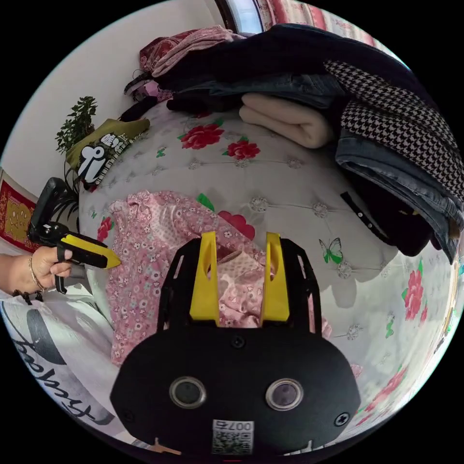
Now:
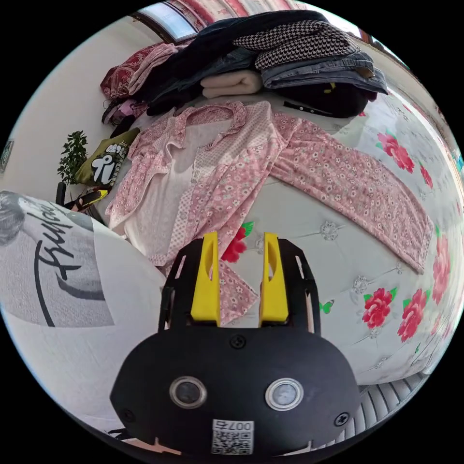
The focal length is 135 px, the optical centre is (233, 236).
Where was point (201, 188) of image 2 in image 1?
hidden
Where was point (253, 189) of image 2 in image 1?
hidden
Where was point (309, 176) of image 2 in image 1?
hidden
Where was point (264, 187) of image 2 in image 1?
hidden
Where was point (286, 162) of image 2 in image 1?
hidden
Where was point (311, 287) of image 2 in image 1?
on the gripper
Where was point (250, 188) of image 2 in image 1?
hidden
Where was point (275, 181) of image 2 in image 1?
hidden
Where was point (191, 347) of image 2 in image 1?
on the gripper
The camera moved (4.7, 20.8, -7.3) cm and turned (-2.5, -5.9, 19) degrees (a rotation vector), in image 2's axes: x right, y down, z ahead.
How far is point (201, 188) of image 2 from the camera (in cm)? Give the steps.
In image 1: hidden, so can't triangulate
Estimated depth ≈ 27.9 cm
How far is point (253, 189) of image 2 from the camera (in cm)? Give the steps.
In image 1: hidden, so can't triangulate
Estimated depth ≈ 23.0 cm
